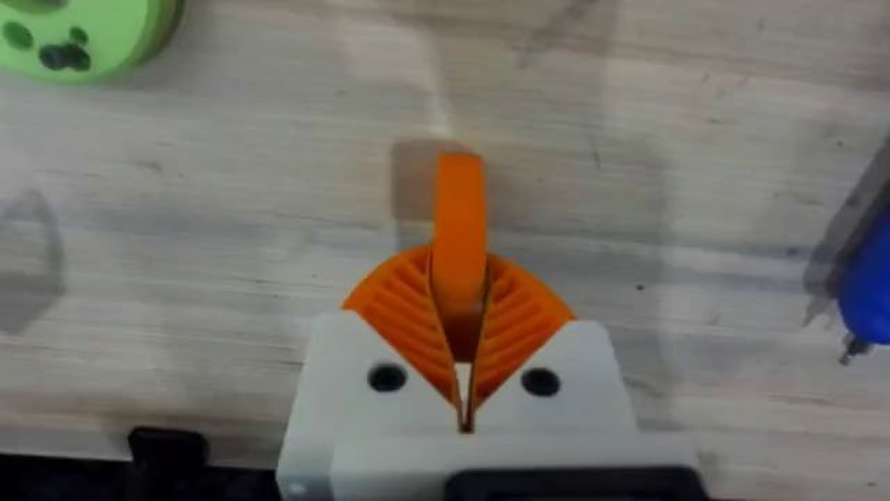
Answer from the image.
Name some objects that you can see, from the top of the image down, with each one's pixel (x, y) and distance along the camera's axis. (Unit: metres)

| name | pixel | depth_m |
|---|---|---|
| green plastic disc | [75, 41] | 0.185 |
| black plastic part | [54, 57] | 0.184 |
| black plastic part | [383, 377] | 0.115 |
| black plastic part | [536, 380] | 0.112 |
| black plastic part | [166, 462] | 0.333 |

